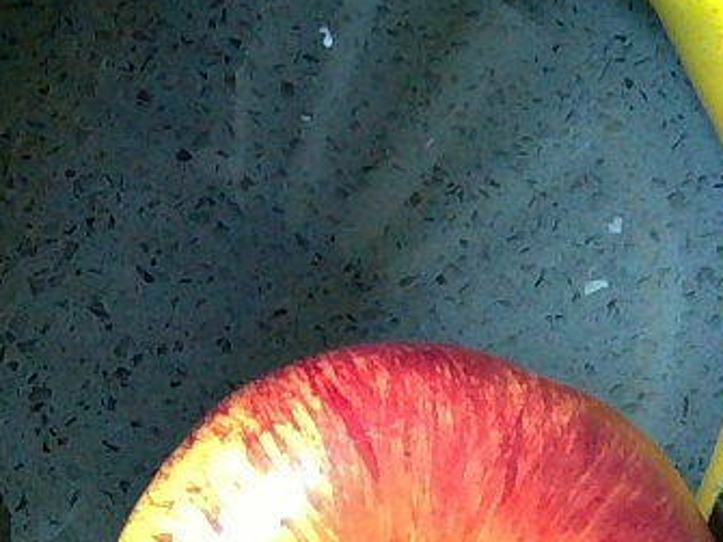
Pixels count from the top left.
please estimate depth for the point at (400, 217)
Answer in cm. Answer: 15.1
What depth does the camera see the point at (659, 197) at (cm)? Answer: 15.9
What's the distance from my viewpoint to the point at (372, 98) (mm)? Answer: 154
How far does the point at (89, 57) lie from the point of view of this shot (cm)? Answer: 15.1
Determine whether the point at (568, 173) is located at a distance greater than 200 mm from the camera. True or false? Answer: False.
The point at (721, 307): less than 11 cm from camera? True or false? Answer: False.
